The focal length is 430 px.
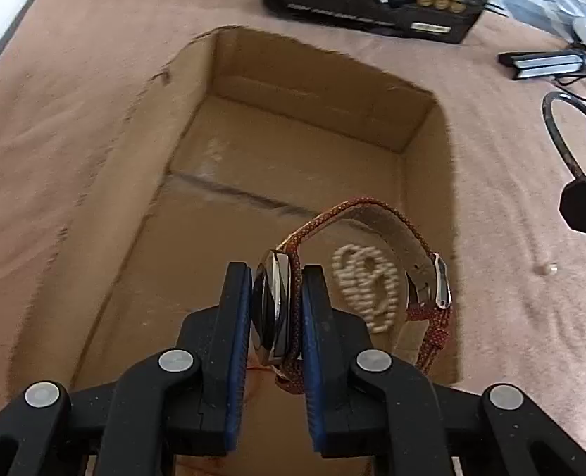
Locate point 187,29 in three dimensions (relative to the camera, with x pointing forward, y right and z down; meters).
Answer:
(0.339, -0.092, -0.179)

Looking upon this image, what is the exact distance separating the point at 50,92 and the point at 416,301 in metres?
0.291

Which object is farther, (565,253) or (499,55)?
(499,55)

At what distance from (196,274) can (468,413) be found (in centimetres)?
18.0

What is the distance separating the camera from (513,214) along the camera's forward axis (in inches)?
12.21

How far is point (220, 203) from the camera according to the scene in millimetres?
256

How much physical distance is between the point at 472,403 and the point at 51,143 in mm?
281

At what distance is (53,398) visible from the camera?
0.066 meters

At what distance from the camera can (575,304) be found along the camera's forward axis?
0.278 meters

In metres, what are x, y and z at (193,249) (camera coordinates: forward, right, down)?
(0.239, -0.055, 0.007)

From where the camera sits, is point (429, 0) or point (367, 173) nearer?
point (367, 173)

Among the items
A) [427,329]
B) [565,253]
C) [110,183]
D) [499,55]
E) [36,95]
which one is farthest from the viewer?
[499,55]

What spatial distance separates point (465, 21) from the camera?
0.393 meters

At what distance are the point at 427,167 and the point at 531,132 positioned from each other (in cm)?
19.3

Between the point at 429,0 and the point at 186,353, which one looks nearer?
the point at 186,353

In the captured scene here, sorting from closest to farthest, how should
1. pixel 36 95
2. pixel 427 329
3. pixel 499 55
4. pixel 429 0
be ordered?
1. pixel 427 329
2. pixel 36 95
3. pixel 429 0
4. pixel 499 55

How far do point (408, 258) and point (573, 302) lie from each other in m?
0.238

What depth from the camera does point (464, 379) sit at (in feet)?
0.779

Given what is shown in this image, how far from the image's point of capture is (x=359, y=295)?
0.244 metres

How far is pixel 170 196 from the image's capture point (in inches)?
9.88

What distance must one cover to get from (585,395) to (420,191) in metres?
0.194

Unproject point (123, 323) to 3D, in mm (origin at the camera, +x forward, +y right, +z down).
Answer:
(209, -85, 46)

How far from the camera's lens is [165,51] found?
32.1cm
